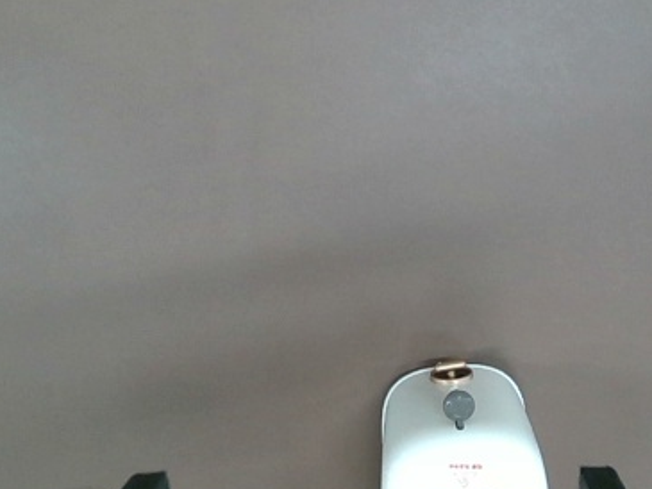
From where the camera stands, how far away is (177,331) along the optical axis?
695 mm

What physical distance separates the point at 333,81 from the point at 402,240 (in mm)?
159

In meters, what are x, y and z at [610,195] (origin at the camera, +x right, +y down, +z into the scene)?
(0.263, -0.045, 0.612)

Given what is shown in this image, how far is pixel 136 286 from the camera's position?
2.271 ft

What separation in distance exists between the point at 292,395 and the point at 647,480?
1.194ft

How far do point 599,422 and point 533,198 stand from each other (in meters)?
0.232

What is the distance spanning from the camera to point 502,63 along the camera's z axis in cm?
60.6

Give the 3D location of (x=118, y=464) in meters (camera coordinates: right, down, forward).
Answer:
(-0.204, 0.221, 0.729)

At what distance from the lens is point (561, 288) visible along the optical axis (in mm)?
633

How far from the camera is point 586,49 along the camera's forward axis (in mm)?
592

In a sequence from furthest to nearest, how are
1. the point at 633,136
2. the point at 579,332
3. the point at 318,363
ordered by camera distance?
the point at 318,363 → the point at 579,332 → the point at 633,136

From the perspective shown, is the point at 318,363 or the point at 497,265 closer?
the point at 497,265

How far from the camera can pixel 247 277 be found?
2.215ft

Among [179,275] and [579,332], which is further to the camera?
[179,275]

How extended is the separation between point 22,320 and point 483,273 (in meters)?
0.448

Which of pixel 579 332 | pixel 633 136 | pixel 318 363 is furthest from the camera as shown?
pixel 318 363

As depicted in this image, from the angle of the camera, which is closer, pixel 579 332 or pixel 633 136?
pixel 633 136

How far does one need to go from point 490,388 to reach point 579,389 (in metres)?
0.118

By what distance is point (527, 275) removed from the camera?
25.04 inches

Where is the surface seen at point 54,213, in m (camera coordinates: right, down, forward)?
(-0.253, -0.030, 0.690)

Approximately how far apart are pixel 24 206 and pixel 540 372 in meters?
0.516

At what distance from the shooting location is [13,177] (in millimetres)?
689

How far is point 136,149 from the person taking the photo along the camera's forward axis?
66.8 centimetres
